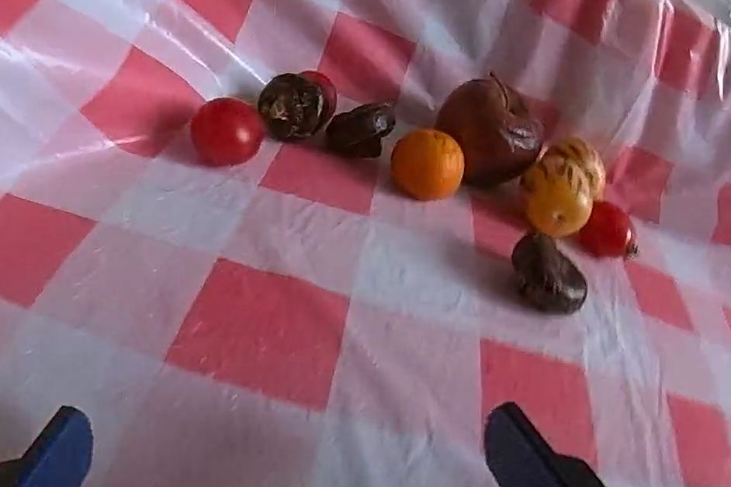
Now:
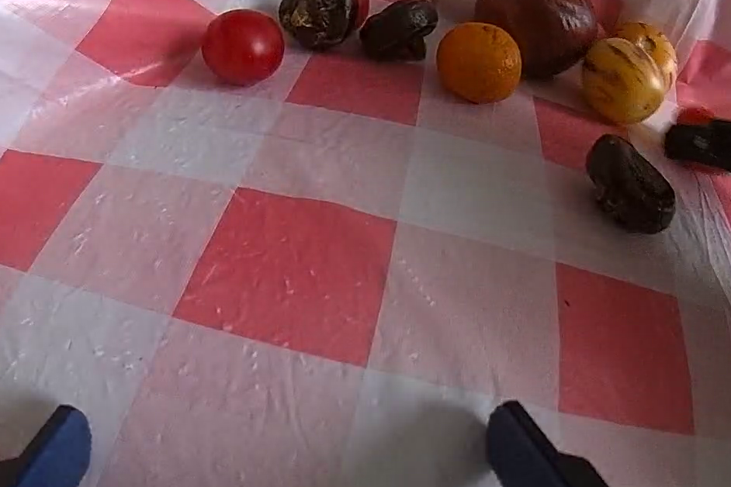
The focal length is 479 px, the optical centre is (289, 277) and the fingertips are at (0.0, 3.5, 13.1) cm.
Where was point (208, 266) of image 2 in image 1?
[194, 322]
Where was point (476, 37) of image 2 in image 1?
[428, 142]
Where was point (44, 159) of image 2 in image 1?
[41, 208]
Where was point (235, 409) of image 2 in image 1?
[218, 440]
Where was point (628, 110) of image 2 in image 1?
[554, 218]
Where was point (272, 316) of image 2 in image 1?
[248, 366]
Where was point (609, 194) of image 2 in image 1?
[530, 283]
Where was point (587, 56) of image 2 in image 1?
[526, 171]
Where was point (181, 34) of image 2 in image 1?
[170, 111]
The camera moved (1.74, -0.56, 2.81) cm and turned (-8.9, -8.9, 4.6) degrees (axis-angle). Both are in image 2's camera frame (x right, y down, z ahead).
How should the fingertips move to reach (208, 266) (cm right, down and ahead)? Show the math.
Match in image 1: (194, 322)
Lens distortion: small
Without the rotation = (194, 322) rotated by (8.9, 8.9, -4.6) degrees = (271, 252)
Shift in x = 271 - 208 = 63 px
Pixels from centre = 271 - 289 = -18 px
Depth = (focal length × move right - pixels from centre × move ahead) / shift = (479 × 1.74 - (-18) × 2.81) / 63 = (833.46 - (-50.58)) / 63 = 884.04 / 63 = 14.0 cm
Right of the camera = (x - centre x) × depth / focal length = (208 - 289) × 14.0 / 479 = -2.4 cm
Down from the camera = (y - centre y) × depth / focal length = (266 - 277) × 14.0 / 479 = -0.3 cm
From the fingertips = (right, down, depth) - fingertips = (-2.4, -0.3, 14.0) - (0.0, 3.5, 13.1) = (-2.4, -3.8, 0.9) cm
Would the fingertips close on that exact spot? no
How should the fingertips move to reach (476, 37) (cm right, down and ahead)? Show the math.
Match in image 1: (428, 142)
Lens distortion: too large to triangulate
Estimated depth ≈ 17.8 cm
Right of the camera ≈ 8.1 cm
Down from the camera ≈ -10.4 cm
From the fingertips = (right, down, depth) - fingertips = (8.1, -10.4, 17.8) - (0.0, 3.5, 13.1) = (8.1, -13.9, 4.7) cm
Would the fingertips close on that exact spot? no
